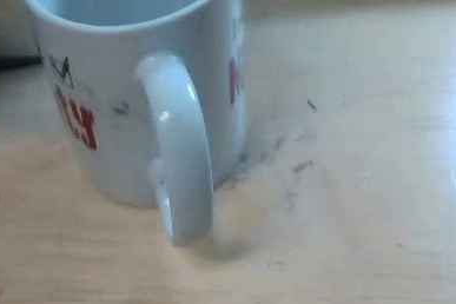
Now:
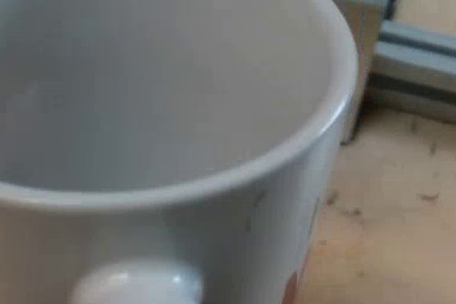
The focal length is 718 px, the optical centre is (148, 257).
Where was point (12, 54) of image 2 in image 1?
out of view
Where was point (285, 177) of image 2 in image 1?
moved
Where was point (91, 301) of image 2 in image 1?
moved
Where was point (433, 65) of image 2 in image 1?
out of view
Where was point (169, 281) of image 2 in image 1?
moved
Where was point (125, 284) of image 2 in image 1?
moved
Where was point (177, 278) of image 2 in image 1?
moved
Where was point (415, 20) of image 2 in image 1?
out of view
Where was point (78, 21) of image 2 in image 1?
out of view
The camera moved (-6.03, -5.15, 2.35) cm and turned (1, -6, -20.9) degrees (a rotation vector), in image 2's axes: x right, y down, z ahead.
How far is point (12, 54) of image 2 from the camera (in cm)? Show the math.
In image 1: out of view, so can't triangulate
Depth: about 15.7 cm
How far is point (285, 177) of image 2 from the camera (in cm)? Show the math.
In image 1: it moved, so can't triangulate
Depth: about 11.3 cm
